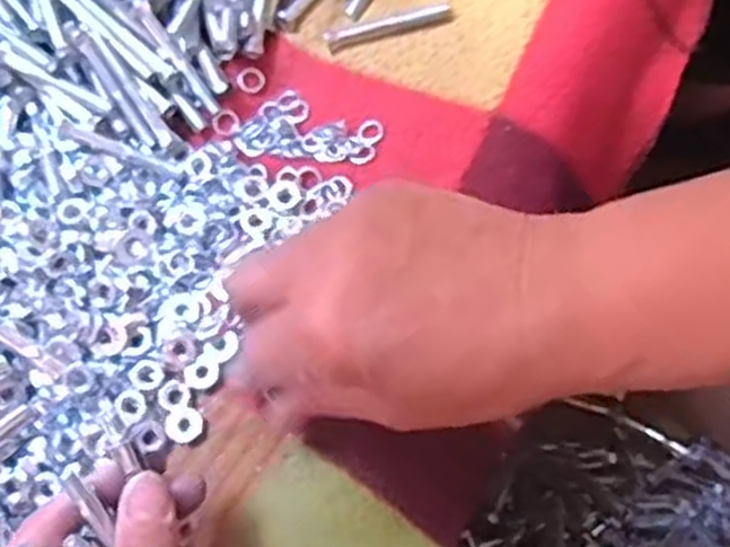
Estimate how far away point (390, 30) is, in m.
0.397
